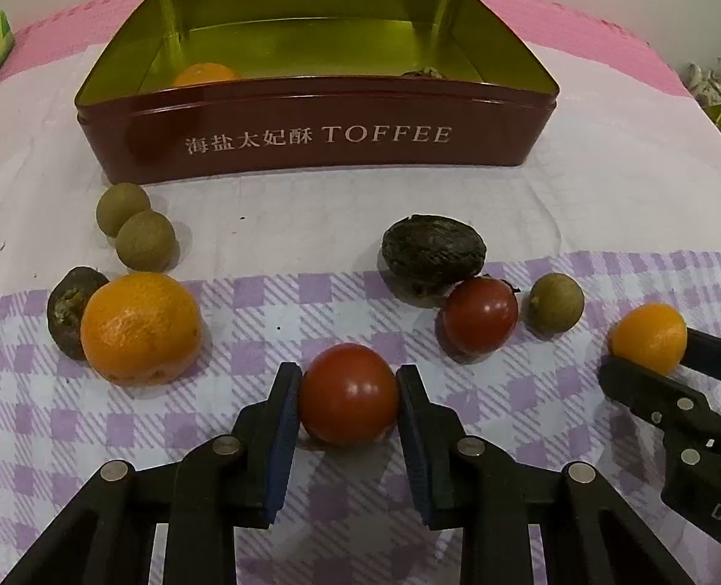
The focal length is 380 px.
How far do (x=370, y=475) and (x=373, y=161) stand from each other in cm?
13.7

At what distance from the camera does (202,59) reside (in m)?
0.21

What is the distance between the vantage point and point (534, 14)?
32.2cm

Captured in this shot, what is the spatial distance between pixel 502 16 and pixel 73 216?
423 millimetres

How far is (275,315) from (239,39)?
0.723 ft

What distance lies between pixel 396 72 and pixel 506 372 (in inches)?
7.75

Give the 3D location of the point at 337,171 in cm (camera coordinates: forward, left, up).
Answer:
(17.2, 1.1, 5.7)

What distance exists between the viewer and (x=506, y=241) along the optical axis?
0.17 metres

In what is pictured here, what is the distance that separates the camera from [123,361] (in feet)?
0.31

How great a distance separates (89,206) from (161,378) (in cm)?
10.7

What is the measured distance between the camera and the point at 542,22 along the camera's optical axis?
1.035 feet

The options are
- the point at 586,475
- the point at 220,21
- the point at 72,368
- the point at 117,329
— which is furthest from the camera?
the point at 220,21

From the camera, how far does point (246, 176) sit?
0.17 m

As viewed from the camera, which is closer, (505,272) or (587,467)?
(587,467)

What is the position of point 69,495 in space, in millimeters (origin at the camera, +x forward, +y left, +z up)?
(94, 108, -78)

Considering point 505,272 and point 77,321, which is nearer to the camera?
point 77,321

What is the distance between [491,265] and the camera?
0.16 metres

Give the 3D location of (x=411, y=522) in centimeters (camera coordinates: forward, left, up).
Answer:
(11.1, -1.8, -7.8)

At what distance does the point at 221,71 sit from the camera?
156 millimetres

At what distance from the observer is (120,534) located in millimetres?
49

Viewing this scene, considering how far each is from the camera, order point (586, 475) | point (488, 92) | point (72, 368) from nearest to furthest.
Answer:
point (586, 475)
point (72, 368)
point (488, 92)

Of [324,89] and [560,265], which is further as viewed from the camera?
[560,265]

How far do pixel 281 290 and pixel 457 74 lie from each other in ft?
0.66
